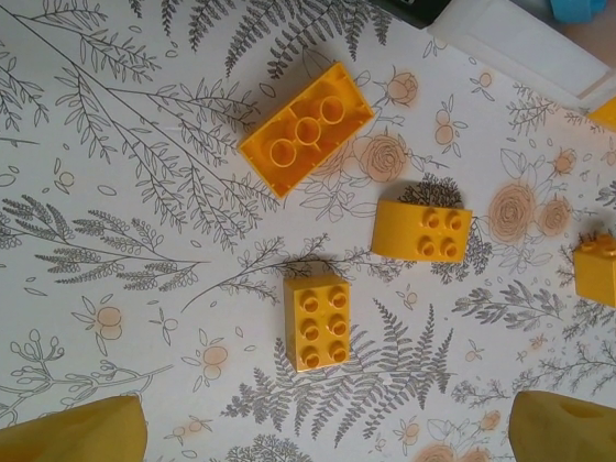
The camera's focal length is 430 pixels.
How much space is there between your fingertips and the four-stud yellow brick at pixel [411, 232]?
Estimated at 0.162 meters.
